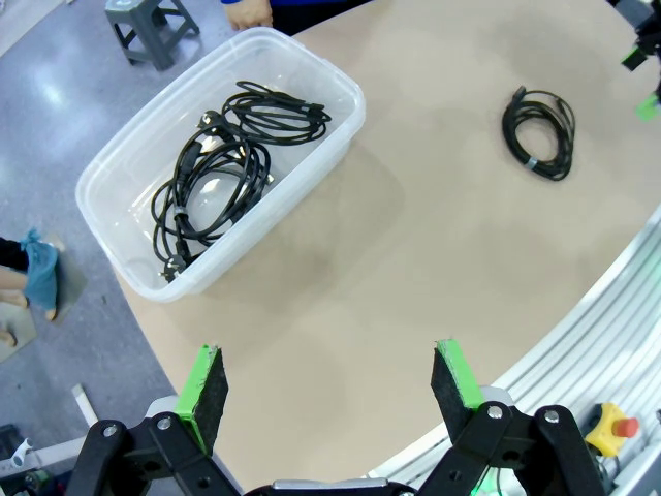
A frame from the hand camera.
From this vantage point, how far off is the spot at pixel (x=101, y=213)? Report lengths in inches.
15.8 inches

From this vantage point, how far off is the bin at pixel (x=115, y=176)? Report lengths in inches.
16.5 inches

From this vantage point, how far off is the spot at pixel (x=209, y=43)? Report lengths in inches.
64.1 inches

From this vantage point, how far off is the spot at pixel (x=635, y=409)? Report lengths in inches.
20.7 inches

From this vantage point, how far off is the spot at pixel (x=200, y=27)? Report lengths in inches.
65.5 inches

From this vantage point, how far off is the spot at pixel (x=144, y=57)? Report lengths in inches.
60.4 inches

